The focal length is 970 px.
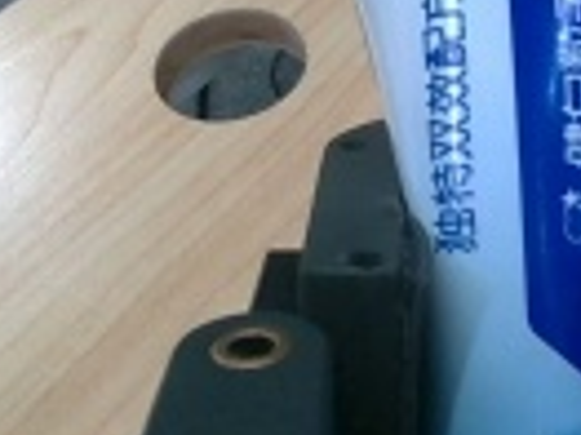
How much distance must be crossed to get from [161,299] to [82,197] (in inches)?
1.82

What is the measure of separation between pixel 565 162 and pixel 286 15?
0.252 meters

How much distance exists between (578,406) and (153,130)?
234mm

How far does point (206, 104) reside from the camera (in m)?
0.318

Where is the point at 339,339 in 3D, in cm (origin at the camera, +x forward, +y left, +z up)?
(8.1, -0.4, -1.0)

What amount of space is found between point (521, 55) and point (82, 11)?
28.4 centimetres

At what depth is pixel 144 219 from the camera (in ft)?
0.933

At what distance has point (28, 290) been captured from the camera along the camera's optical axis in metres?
0.277

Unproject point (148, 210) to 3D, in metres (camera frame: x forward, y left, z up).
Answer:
(0.286, 0.039, 0.002)

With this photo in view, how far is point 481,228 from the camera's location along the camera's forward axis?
0.082 metres

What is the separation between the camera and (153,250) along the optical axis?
0.278 metres

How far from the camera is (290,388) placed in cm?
7.2

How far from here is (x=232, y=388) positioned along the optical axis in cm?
7.2

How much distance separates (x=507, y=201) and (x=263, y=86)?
0.801ft

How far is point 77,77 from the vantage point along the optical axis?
32.3cm

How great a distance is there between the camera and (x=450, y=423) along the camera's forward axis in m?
0.086

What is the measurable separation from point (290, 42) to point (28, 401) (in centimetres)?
14.2

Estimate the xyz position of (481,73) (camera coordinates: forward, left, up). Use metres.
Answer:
(0.079, -0.016, 0.012)
